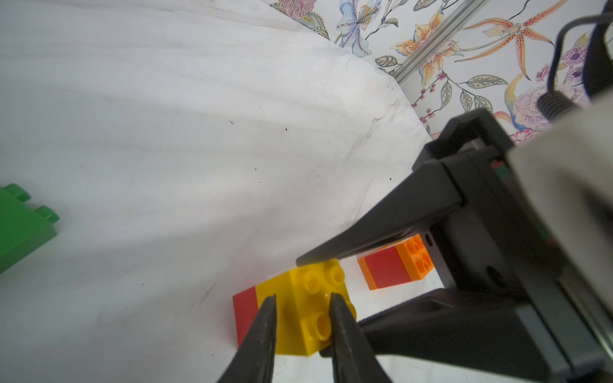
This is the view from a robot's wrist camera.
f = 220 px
[request] Can you tell me the distance from the gripper's fingers to the yellow brick seen at column 303, row 288 (inches)? Answer in a sentence.
[reply] The straight-line distance between the gripper tips and the yellow brick seen at column 303, row 288 is 0.4 inches.
